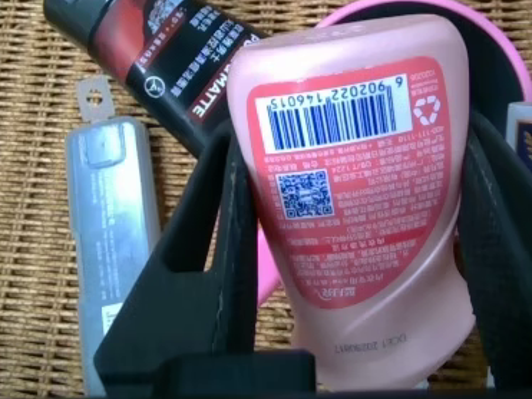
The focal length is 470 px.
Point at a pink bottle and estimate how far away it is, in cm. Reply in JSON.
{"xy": [350, 91], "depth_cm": 9.2}
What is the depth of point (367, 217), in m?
0.10
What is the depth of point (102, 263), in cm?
20.0
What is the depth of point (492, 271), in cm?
8.6
